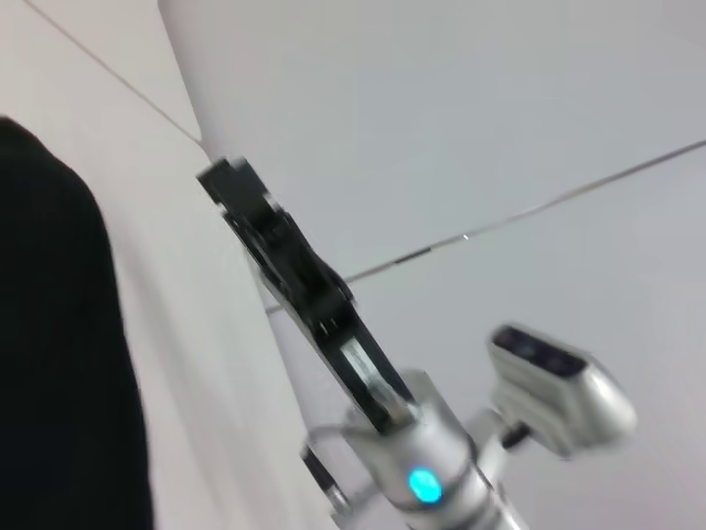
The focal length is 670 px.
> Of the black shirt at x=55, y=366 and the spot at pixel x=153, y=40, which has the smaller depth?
The black shirt at x=55, y=366
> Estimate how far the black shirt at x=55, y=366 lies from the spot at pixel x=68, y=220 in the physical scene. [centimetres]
9.3 cm
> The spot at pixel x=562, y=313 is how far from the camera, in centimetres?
65.2 cm
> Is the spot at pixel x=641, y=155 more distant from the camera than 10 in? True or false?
True
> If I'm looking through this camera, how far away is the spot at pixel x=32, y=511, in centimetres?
24.6 cm
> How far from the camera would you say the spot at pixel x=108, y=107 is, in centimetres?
48.9 cm
